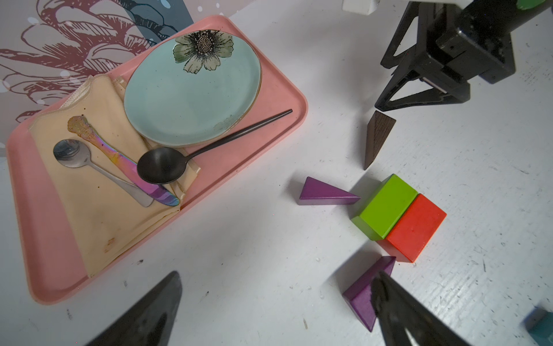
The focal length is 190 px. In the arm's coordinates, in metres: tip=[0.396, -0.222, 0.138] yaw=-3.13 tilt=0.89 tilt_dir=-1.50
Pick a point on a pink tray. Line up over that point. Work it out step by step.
Pink tray: at (45, 239)
Going straight down, the gripper lands at: (283, 269)
Gap right in the image ≈ -0.291 m
Gap up in the image ≈ 0.030 m
Image right, in the arm's axes = (cos(yaw), sin(yaw)) = (cos(-3.13), sin(-3.13)) = (-1.000, -0.012)
Image up, in the arm's axes = (-sin(yaw), cos(yaw)) = (0.012, -1.000)
Move = gap right · image right + gap up · image up = -0.291 · (-1.000, -0.012) + 0.030 · (0.012, -1.000) = (0.291, -0.027) m
Target = tip + move = (0.396, -0.222) + (0.291, -0.027) = (0.687, -0.249) m
Distance to move = √(0.291² + (-0.027)²) = 0.292 m
Lined up already (within 0.02 m)? 0.292 ≥ 0.02, so no
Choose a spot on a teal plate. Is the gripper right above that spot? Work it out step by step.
Teal plate: at (191, 96)
Going straight down, the gripper lands at: (283, 269)
Gap right in the image ≈ -0.132 m
Gap up in the image ≈ 0.219 m
Image right, in the arm's axes = (cos(yaw), sin(yaw)) = (cos(-3.13), sin(-3.13)) = (-1.000, -0.012)
Image up, in the arm's axes = (-sin(yaw), cos(yaw)) = (0.012, -1.000)
Move = gap right · image right + gap up · image up = -0.132 · (-1.000, -0.012) + 0.219 · (0.012, -1.000) = (0.135, -0.217) m
Target = tip + move = (0.396, -0.222) + (0.135, -0.217) = (0.531, -0.439) m
Distance to move = √(0.135² + (-0.217)²) = 0.256 m
Lined up (within 0.02 m)? 0.256 ≥ 0.02, so no
